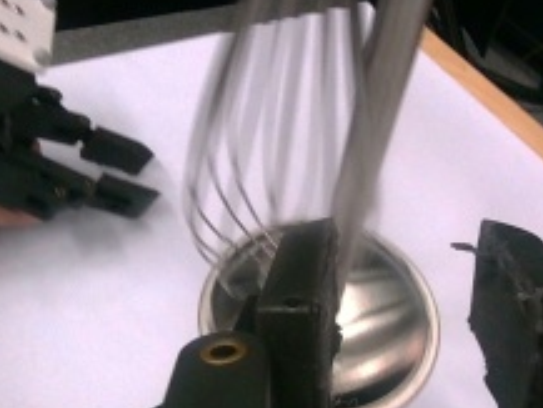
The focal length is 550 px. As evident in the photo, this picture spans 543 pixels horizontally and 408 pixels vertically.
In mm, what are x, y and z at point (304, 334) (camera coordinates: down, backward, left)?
(18, -73, -5)

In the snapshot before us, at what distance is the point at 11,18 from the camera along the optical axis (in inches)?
10.96

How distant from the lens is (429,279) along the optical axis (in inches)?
13.96

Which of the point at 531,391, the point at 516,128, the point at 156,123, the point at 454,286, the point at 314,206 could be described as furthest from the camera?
the point at 516,128

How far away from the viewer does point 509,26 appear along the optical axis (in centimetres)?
158.7

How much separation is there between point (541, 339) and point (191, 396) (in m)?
0.05

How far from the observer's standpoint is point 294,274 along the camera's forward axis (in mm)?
84

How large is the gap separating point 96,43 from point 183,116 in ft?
3.38

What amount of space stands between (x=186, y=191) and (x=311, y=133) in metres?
0.11

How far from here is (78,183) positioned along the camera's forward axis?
315 millimetres

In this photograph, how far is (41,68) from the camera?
27.0cm

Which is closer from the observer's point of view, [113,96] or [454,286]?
[454,286]

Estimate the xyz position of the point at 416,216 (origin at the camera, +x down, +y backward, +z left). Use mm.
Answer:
(9, -391, -107)

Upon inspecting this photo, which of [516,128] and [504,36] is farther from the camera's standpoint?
[504,36]

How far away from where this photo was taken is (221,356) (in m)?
0.07

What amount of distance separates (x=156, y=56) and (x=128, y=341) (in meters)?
0.27

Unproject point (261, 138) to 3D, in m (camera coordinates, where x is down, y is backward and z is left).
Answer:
(-0.050, -0.433, 0.006)

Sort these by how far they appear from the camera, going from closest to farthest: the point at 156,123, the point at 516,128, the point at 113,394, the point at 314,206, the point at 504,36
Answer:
the point at 113,394 → the point at 314,206 → the point at 156,123 → the point at 516,128 → the point at 504,36

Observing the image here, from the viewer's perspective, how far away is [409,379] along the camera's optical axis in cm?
30.3

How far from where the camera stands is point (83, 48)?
4.448 ft

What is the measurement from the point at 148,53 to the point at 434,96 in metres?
0.25

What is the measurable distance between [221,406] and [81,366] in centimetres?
27.0

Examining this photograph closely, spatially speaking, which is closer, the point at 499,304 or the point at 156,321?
the point at 499,304
